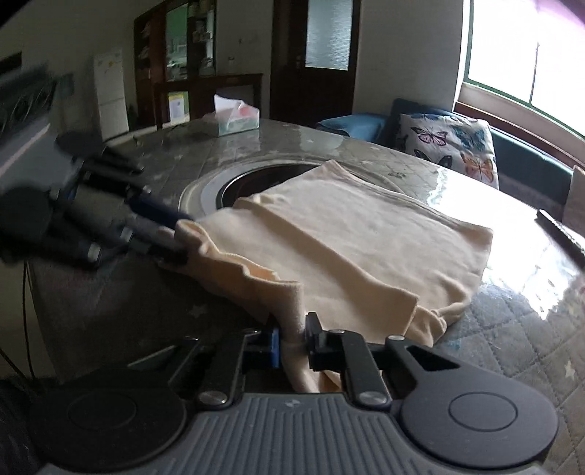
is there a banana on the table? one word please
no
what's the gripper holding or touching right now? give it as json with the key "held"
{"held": "beige cloth"}
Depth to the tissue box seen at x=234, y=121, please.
58.8 cm.
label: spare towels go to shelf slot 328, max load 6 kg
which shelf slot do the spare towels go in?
slot 328
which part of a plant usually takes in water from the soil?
the roots
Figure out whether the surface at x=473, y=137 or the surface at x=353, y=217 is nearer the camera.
The surface at x=353, y=217.
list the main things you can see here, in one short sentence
there's a beige cloth on a dark table, a tissue box, a patterned cushion, a blue seat, picture frames and some windows.
